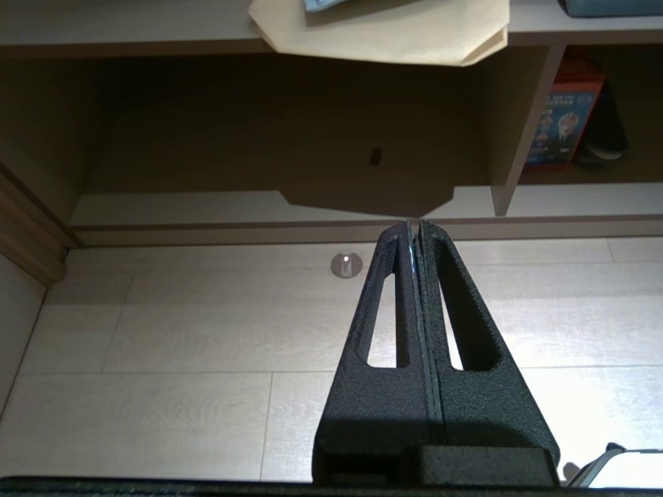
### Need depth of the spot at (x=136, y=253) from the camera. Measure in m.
0.919 meters.

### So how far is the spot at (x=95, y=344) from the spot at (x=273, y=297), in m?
0.317 meters.

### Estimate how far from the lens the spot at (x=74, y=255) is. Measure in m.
0.933 meters.

